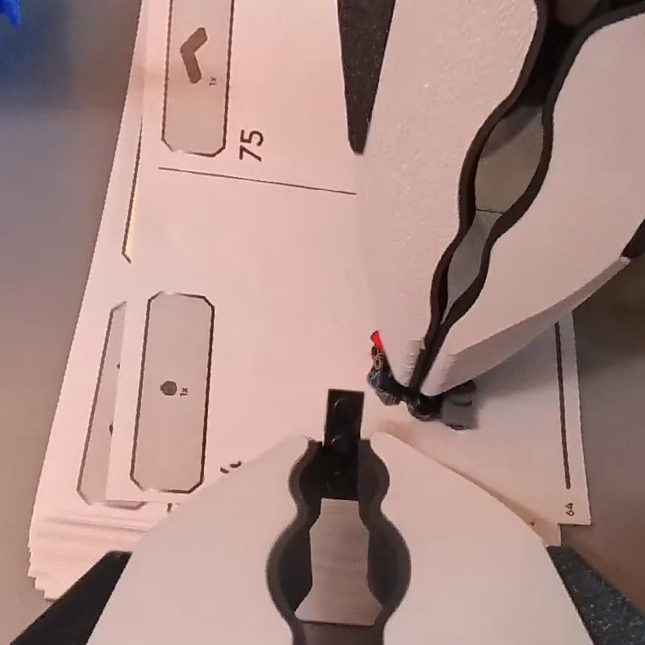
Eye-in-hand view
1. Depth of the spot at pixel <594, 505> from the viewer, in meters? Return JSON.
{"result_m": 0.175}
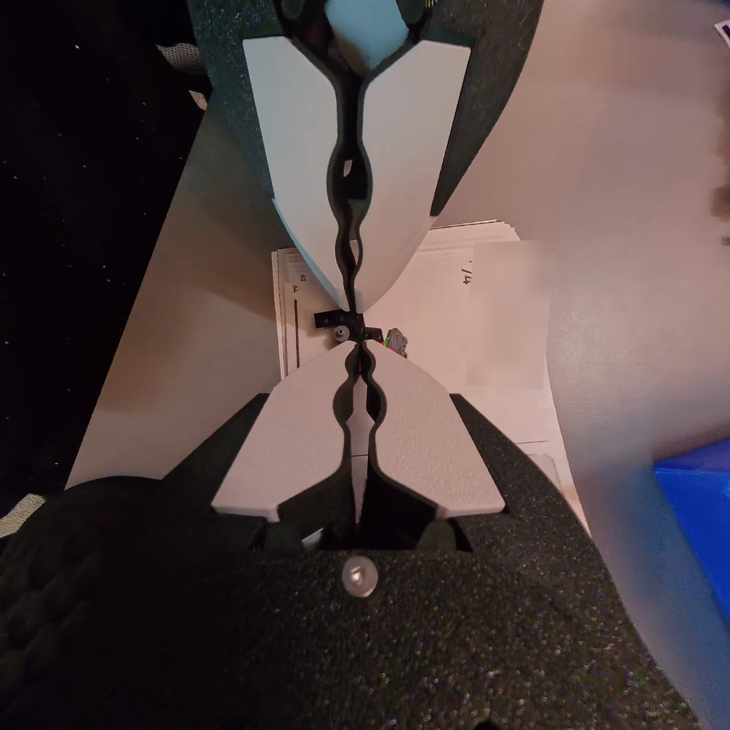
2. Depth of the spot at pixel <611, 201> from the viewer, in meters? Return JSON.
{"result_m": 0.167}
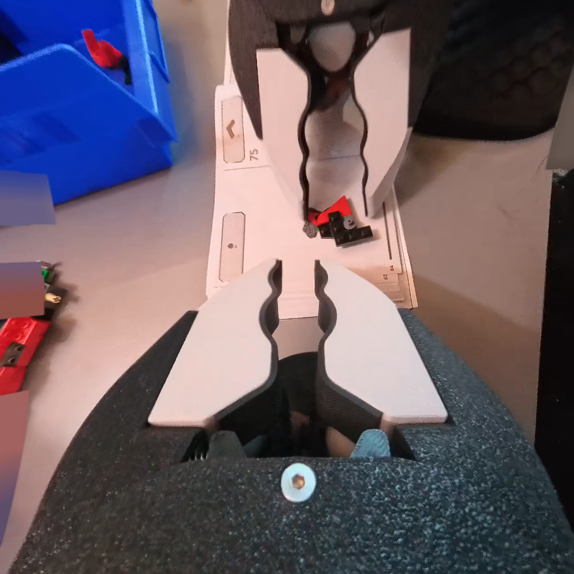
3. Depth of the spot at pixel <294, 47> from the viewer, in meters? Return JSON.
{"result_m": 0.148}
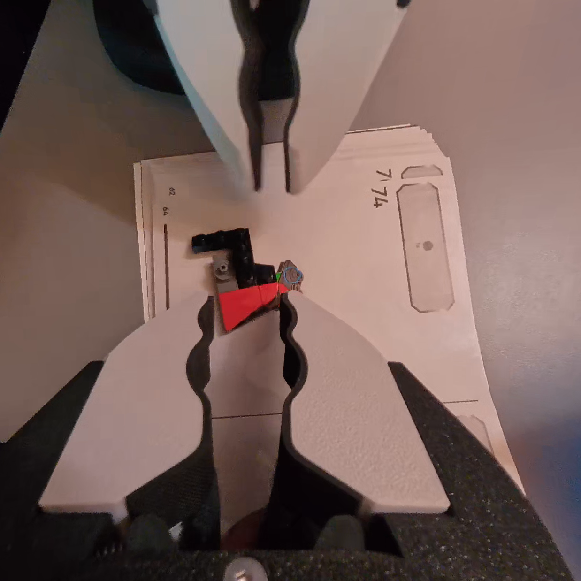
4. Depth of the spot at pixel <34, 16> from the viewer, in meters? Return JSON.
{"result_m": 0.194}
